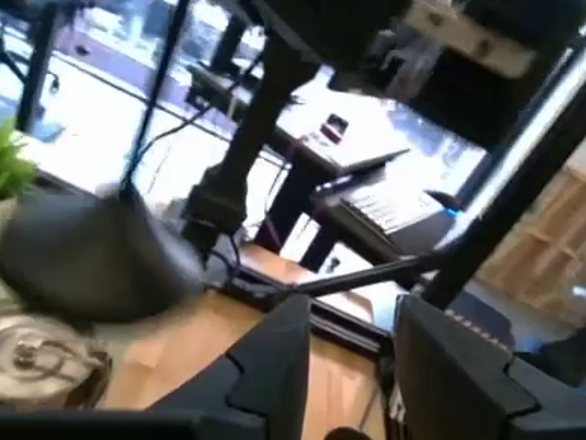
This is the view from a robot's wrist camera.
Say the depth of the spot at (274,158). Measure in cm.
Answer:
Looks like 110.3 cm.
The spot at (545,327) from the spot at (62,29), distance? Measure in cm.
Answer:
About 352.2 cm apart.
How far back from the lens is the spot at (98,76)? Measure in cm.
Answer:
Roughly 331.2 cm from the viewpoint.
How far is the spot at (95,321) away from the spot at (26,227)? Measure in cm.
Answer:
Around 3.5 cm, point to point.
Which lies at the greater depth: the spot at (545,327) or the spot at (95,321)?
Answer:
The farther one is the spot at (545,327).
Depth to the spot at (523,43), please. Measure in cm.
Answer:
Estimated at 16.2 cm.
